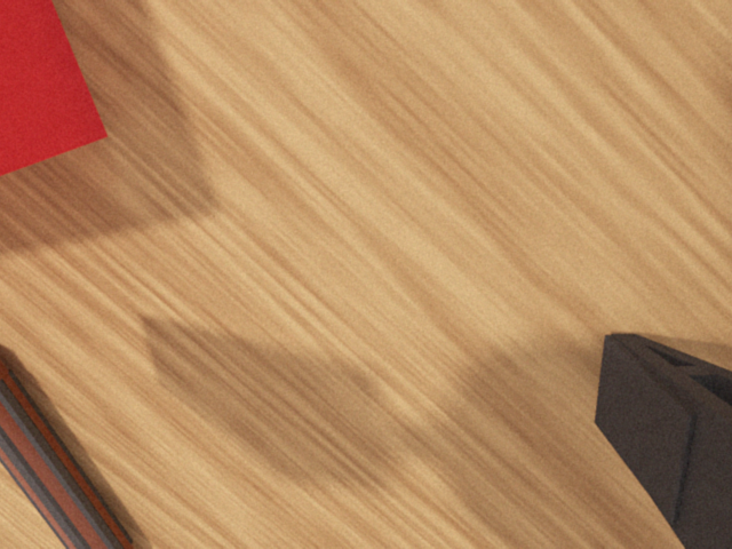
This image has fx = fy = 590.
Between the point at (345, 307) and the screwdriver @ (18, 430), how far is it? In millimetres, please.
92 millimeters
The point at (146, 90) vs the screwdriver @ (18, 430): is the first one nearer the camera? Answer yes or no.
Yes
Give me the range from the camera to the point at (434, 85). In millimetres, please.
94 millimeters
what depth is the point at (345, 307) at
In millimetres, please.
115 millimeters
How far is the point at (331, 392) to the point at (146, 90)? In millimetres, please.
69 millimeters
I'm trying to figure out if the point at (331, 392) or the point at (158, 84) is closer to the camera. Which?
The point at (158, 84)
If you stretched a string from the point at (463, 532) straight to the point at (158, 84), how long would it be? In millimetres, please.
112 millimeters
